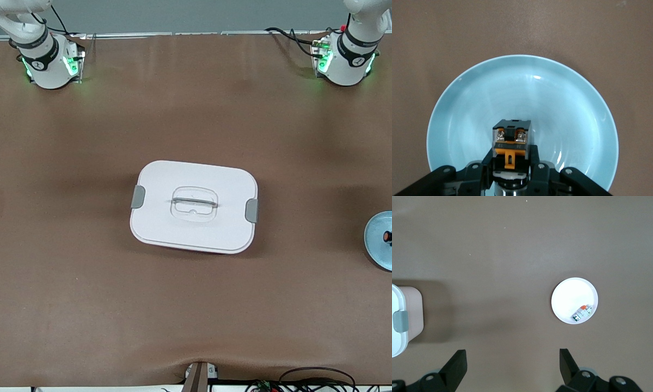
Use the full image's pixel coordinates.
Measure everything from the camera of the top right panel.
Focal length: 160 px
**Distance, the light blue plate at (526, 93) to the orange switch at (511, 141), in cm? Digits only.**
5.1

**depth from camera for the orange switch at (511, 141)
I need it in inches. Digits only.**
5.2

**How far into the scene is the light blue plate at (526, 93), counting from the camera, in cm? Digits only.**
16.0

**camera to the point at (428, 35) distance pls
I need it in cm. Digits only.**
16.3

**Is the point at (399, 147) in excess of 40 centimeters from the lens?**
no

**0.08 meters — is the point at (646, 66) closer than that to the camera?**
no

